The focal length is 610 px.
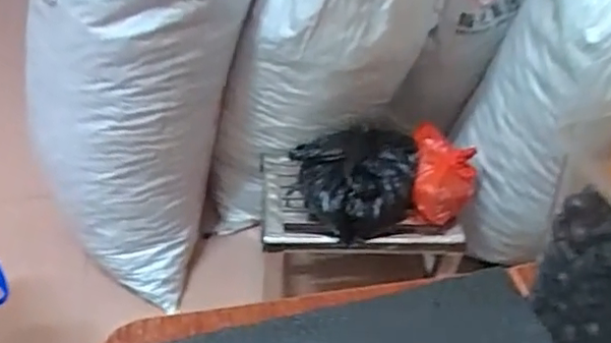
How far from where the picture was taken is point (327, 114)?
944 millimetres

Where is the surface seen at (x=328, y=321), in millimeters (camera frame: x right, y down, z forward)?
(14, 92, 379)

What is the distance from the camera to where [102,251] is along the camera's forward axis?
963 mm

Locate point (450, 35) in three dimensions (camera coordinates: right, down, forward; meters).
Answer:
(0.233, -0.219, 0.975)

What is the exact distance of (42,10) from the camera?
0.805 m

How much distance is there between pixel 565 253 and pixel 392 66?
0.531m

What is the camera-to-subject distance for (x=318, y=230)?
885 millimetres

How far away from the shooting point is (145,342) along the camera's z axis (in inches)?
14.76

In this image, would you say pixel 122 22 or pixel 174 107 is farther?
pixel 174 107

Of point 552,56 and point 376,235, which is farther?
point 376,235

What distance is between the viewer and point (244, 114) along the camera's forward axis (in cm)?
101.6

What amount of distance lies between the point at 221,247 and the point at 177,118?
13.72 inches

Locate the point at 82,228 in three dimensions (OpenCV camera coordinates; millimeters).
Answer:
(-349, 89, 938)

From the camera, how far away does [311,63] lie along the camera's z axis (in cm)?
87.4

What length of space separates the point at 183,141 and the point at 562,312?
66.1 centimetres

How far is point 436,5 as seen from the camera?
2.752ft

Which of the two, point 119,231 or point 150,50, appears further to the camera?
point 119,231

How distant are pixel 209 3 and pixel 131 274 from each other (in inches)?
18.37

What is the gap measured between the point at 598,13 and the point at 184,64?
0.519 meters

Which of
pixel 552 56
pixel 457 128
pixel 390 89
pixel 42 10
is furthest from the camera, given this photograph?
pixel 457 128

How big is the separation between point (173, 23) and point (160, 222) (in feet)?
1.094

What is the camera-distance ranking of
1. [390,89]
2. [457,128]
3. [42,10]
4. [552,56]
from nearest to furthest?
[552,56] < [42,10] < [390,89] < [457,128]

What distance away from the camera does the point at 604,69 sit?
0.687 meters
